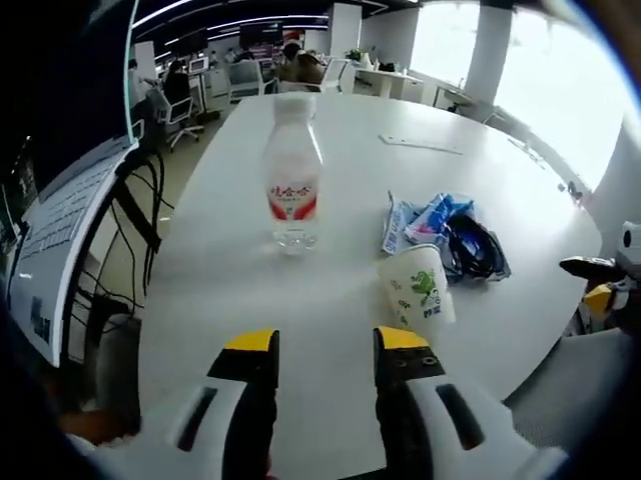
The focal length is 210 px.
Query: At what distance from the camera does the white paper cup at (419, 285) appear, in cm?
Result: Maybe 17.2 centimeters.
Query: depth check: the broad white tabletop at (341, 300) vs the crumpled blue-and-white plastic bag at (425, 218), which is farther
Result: The crumpled blue-and-white plastic bag is farther.
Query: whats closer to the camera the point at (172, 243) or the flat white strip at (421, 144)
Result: The point at (172, 243) sits closer.
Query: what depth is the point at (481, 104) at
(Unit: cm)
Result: About 114.2 centimeters from the camera.
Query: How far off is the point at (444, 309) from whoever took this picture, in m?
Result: That's 0.159 meters.
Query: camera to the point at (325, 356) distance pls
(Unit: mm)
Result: Maybe 177 millimeters.
